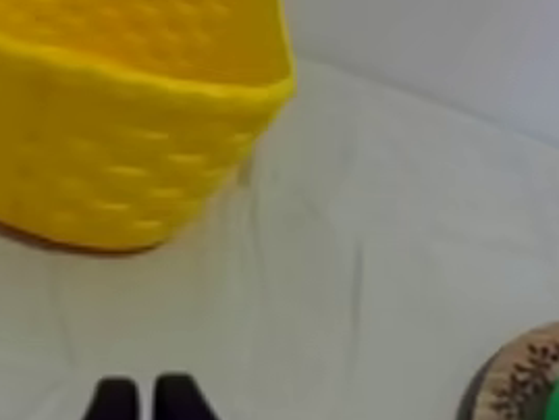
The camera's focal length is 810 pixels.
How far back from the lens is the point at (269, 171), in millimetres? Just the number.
564
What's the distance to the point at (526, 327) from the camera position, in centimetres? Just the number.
51.0
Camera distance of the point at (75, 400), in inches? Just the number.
13.8
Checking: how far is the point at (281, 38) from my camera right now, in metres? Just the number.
0.445
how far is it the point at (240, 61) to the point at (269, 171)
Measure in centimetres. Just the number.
9.7
